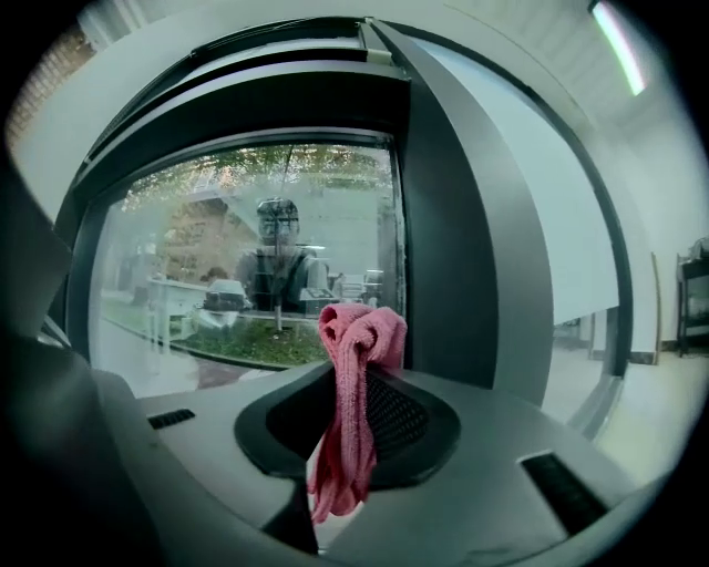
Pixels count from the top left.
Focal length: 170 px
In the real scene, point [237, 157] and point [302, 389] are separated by 318 millimeters, point to point.
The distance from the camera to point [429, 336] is 117 millimeters.
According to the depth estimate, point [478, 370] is 67 millimeters from the camera.
